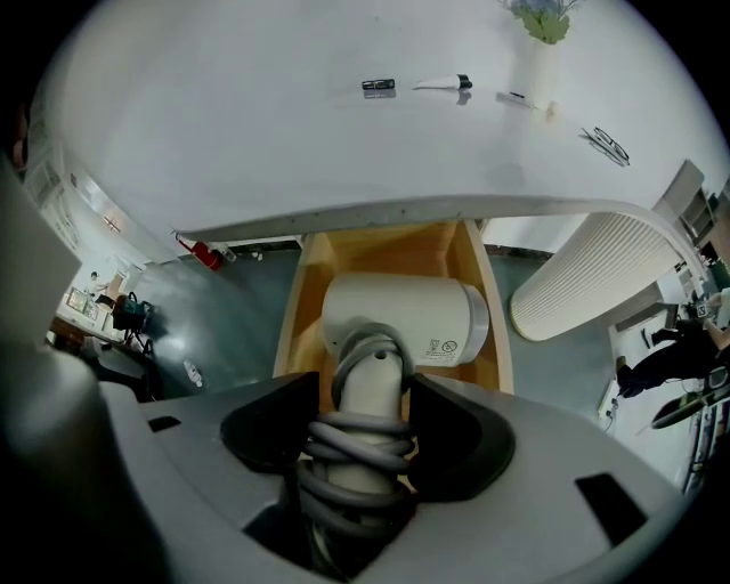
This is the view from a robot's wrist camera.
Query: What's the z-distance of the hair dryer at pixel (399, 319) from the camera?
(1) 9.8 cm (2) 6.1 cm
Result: (1) 9.8 cm
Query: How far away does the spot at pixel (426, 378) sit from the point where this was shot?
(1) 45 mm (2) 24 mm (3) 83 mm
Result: (3) 83 mm
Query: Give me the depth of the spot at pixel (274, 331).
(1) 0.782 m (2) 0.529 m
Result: (1) 0.782 m
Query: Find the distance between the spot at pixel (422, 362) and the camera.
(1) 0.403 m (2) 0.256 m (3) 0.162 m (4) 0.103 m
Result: (4) 0.103 m
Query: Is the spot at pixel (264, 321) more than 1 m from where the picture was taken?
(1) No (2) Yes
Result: (1) No
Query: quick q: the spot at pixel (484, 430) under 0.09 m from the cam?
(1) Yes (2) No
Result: (1) Yes
